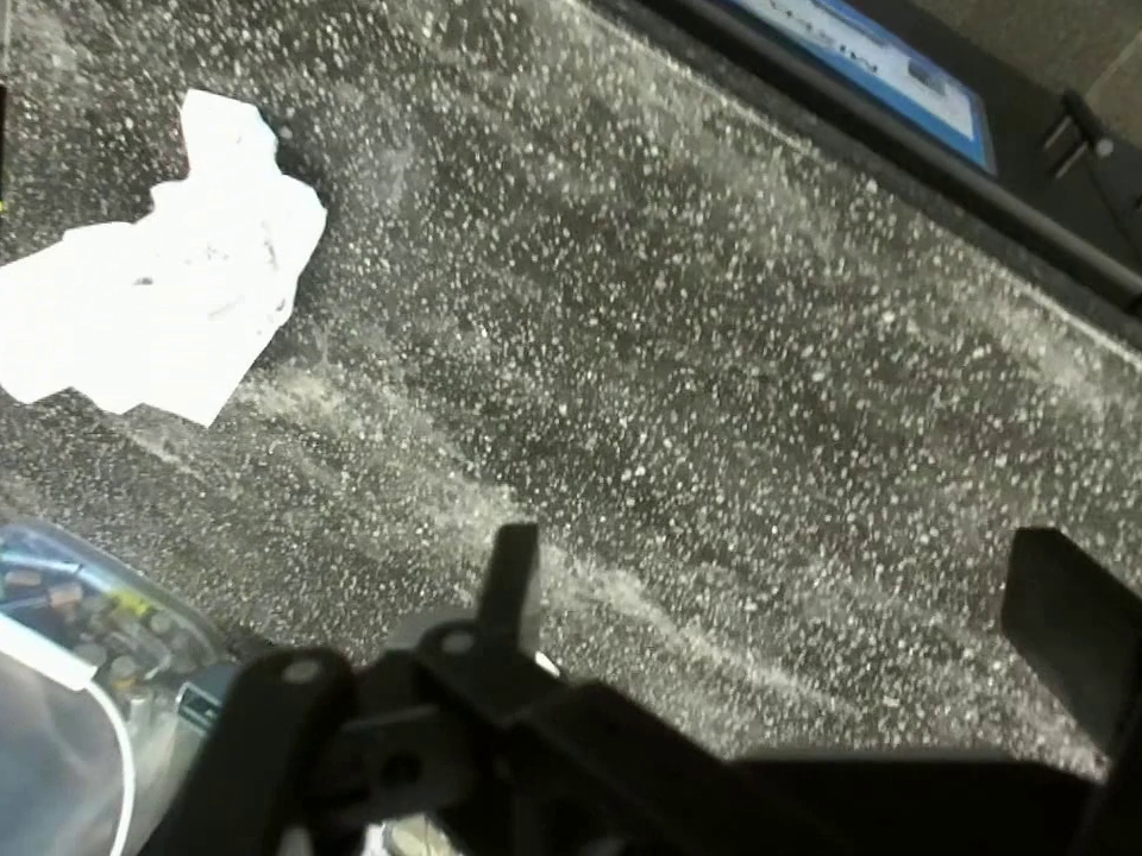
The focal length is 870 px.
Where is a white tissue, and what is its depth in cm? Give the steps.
Location: (133, 316)
Opposite edges: (41, 397), (289, 179)
Apparent size = sqrt((289 - 41)^2 + (397 - 179)^2) = 330 px
Real size: about 11.6 cm
Distance = focal length * real size / apparent size = 870 * 11.6 / 330 = 30.6 cm
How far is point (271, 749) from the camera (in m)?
0.090
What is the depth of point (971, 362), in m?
0.286
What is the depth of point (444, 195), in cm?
31.4
